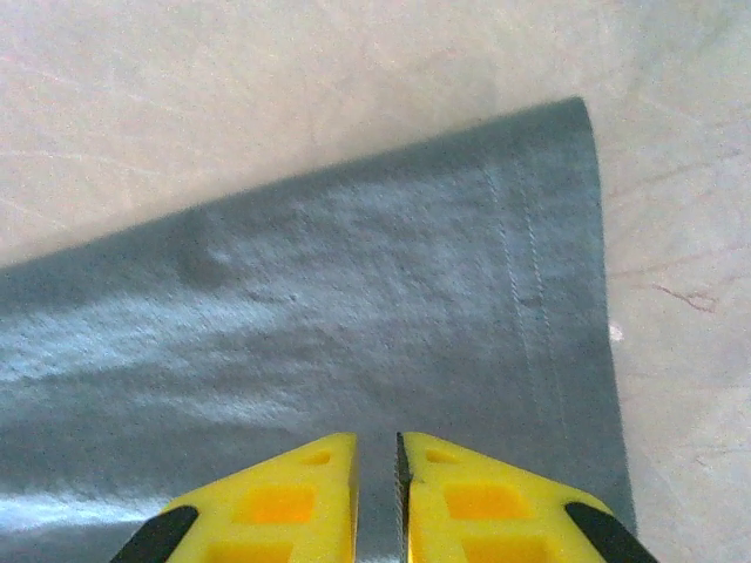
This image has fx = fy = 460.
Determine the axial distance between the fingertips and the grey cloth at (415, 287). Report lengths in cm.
4.5 cm.
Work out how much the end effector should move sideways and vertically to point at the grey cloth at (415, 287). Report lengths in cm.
Right: 1.1 cm, then up: 1.6 cm.
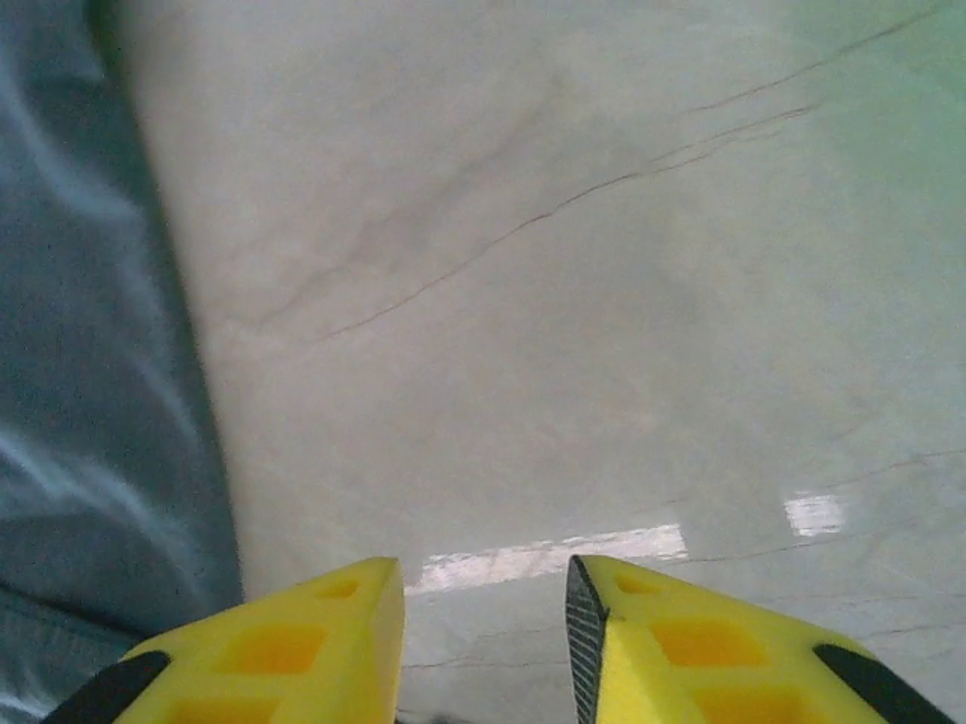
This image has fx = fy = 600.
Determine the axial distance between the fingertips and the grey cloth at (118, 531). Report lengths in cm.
6.3 cm.
